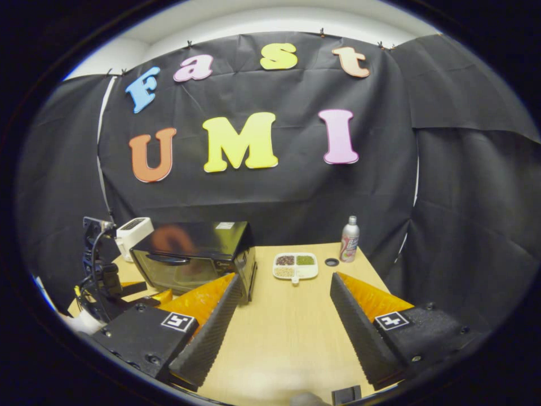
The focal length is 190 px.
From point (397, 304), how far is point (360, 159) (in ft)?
2.77

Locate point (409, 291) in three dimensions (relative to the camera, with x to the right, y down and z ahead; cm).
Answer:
(78.2, 57.2, 67.5)

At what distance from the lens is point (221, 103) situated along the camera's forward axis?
0.75 m

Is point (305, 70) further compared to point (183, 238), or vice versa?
point (305, 70)

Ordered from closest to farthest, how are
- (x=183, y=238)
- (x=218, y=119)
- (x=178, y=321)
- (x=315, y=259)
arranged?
(x=178, y=321) → (x=183, y=238) → (x=315, y=259) → (x=218, y=119)

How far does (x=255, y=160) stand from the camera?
0.82m

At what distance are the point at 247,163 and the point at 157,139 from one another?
509 mm

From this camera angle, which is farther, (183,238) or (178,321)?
(183,238)

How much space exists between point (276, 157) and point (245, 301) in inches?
26.42

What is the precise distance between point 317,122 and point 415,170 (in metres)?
0.61

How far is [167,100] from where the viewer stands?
689 millimetres

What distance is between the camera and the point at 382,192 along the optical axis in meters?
0.80

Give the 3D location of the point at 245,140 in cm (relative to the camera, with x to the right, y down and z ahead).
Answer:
(-11.7, -33.1, 79.5)

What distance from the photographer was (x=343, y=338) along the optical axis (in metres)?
0.29

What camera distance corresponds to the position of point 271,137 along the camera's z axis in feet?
2.58

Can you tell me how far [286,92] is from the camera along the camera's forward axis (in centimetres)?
73.4

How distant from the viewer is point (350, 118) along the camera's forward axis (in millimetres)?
730

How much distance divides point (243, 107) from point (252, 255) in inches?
29.19

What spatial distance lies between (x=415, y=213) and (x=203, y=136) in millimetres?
1195

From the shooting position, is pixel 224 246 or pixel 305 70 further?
pixel 305 70

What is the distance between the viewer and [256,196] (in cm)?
84.4

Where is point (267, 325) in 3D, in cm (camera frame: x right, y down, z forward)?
(-1.3, 35.6, 36.8)

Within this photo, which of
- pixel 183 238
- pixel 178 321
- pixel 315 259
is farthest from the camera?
pixel 315 259
